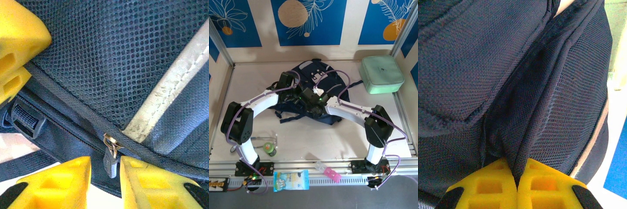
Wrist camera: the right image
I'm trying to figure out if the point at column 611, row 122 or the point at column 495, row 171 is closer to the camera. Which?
the point at column 495, row 171
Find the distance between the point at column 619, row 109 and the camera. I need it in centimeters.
62.5cm
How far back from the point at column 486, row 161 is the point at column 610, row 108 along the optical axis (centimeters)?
54.8cm
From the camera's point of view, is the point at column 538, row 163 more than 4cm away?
yes
